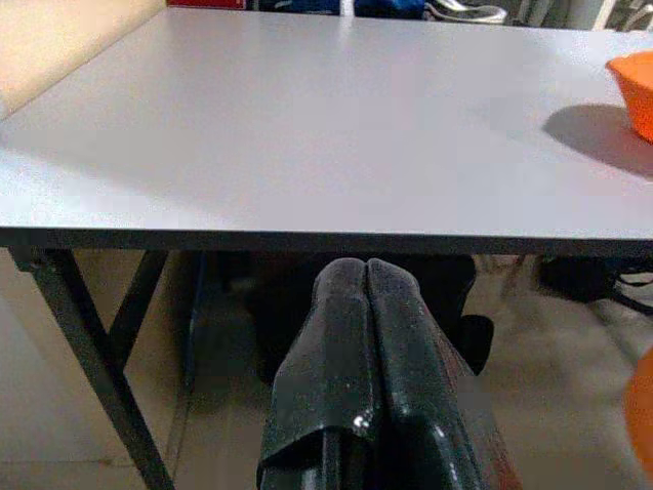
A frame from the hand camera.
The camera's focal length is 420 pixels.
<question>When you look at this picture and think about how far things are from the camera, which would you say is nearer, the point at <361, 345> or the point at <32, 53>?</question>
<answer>The point at <361, 345> sits closer.</answer>
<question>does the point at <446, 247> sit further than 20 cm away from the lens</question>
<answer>Yes</answer>
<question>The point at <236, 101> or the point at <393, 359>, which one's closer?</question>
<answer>The point at <393, 359>, I think.</answer>
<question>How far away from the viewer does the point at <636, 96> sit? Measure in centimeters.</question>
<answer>About 36.6 cm from the camera.</answer>
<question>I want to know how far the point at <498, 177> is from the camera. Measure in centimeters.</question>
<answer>I'd say 32.9 cm.</answer>
